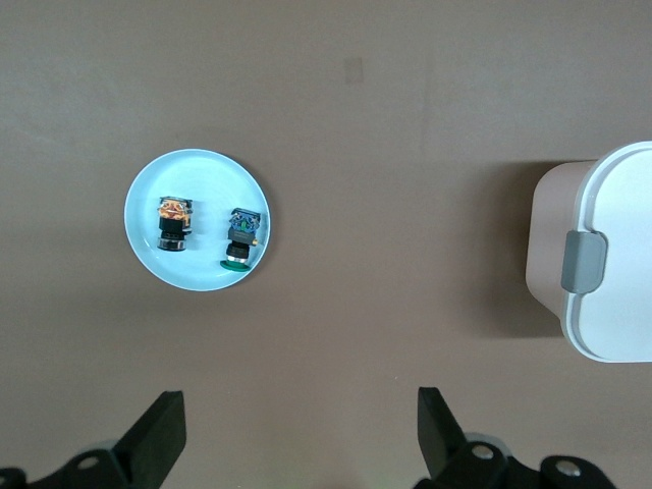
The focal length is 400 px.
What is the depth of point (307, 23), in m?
0.478
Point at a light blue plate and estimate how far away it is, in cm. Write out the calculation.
Pixel: (202, 175)
Edge pixels: (140, 171), (252, 267)
Apparent size = √((252 − 140)² + (267 − 171)²) = 148 px
Physical size ≈ 18.5 cm
Distance = focal length × physical size ÷ apparent size = 400 × 18.5 ÷ 148 = 50.0 cm
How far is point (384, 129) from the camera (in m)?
0.511
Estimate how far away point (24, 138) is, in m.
0.493
